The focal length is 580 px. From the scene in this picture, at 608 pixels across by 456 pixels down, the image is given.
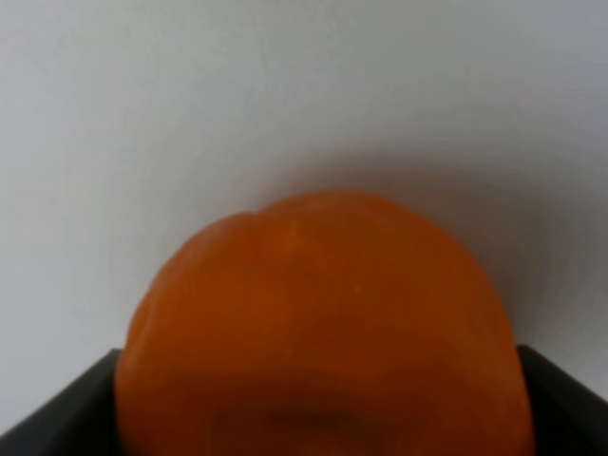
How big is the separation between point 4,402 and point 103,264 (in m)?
0.06

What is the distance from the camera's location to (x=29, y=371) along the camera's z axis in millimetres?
164

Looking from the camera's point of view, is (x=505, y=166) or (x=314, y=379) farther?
(x=505, y=166)

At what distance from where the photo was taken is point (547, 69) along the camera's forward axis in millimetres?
111

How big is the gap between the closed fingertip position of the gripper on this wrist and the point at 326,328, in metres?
0.04

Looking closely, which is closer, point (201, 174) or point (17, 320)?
point (201, 174)

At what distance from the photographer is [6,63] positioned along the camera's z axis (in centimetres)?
12.8

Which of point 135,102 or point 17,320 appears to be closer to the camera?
point 135,102

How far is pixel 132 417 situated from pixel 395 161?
71mm

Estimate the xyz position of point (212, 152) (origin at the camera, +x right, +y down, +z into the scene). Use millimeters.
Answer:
(-21, -17, 128)

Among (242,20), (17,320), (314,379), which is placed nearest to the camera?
(314,379)

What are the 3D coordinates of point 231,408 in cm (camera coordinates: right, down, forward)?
(-1.2, 2.7, 8.9)

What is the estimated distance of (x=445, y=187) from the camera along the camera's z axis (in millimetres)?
124

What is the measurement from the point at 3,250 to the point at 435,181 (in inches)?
4.29

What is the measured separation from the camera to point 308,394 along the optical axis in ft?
0.29

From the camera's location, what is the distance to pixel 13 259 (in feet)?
0.49

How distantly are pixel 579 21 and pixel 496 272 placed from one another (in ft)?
0.18

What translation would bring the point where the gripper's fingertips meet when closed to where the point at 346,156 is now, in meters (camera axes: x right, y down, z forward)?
(0.006, -0.046, 0.004)

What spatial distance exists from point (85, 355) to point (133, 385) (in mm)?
72

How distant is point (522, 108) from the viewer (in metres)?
0.12

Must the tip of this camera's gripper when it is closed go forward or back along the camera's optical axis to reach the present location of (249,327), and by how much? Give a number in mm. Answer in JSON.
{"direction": "back", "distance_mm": 31}

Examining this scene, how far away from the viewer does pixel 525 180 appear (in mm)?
120

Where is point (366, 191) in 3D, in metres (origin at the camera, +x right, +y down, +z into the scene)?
(0.013, -0.008, 0.126)

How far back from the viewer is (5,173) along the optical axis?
0.14 metres

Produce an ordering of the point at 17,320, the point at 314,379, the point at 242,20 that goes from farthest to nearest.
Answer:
the point at 17,320, the point at 242,20, the point at 314,379

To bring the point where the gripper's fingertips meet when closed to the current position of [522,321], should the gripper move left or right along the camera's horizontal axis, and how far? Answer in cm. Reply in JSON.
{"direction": "right", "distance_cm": 4.7}

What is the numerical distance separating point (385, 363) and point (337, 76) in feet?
0.20
